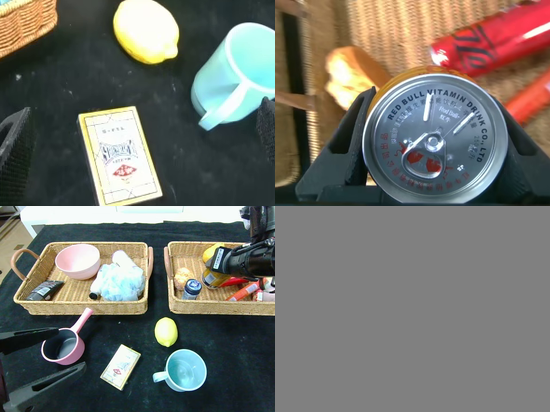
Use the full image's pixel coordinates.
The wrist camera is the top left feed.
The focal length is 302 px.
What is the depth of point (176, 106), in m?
0.354
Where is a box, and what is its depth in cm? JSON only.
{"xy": [119, 159], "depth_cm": 29.3}
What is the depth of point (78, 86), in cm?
33.6
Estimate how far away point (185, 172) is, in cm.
32.1
